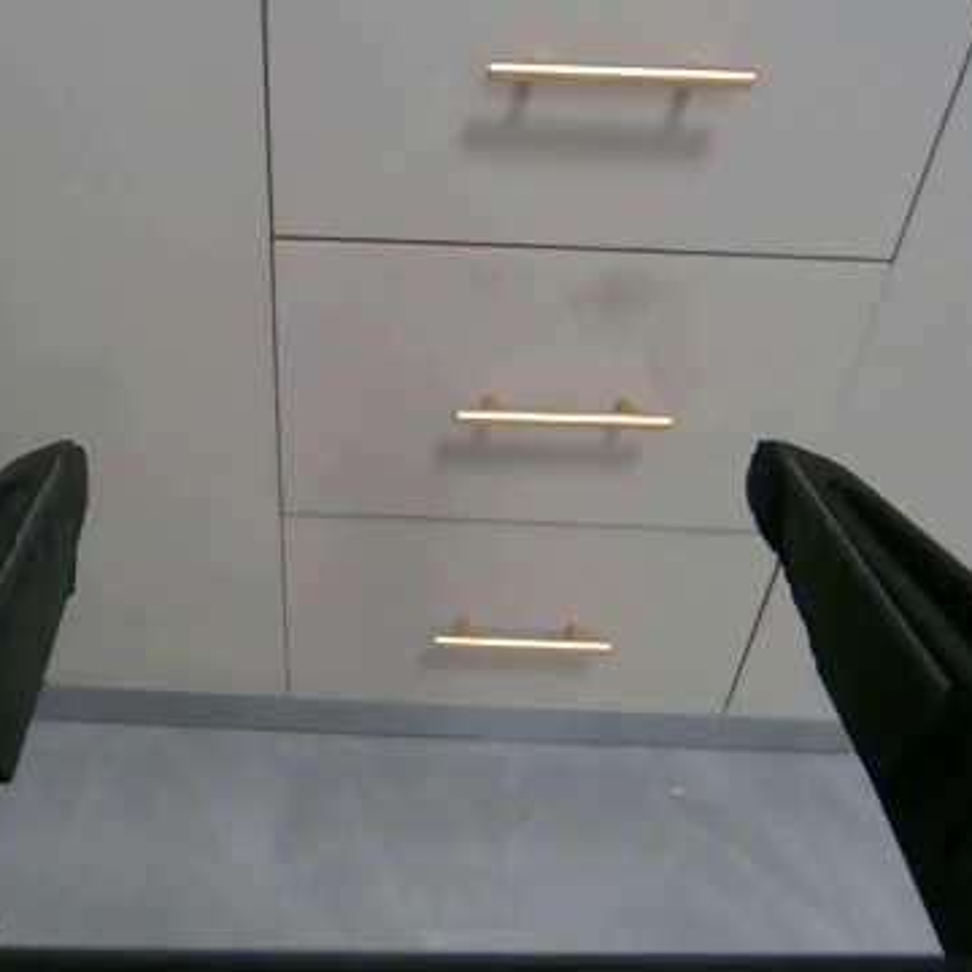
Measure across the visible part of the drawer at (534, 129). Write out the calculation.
Physical size ≈ 39.8 cm
Endpoints: (271, 129), (938, 129)
Size in the image = 938 − 271 = 667 px
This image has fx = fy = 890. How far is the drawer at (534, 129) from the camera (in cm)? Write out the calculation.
Distance = focal length × physical size / size in the image = 890 × 39.8 / 667 = 53.1 cm
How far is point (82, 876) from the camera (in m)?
0.728
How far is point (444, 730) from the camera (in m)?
0.846
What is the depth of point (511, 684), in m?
0.829
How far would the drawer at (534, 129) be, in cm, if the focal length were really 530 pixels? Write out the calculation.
Distance = focal length × physical size / size in the image = 530 × 39.8 / 667 = 31.6 cm
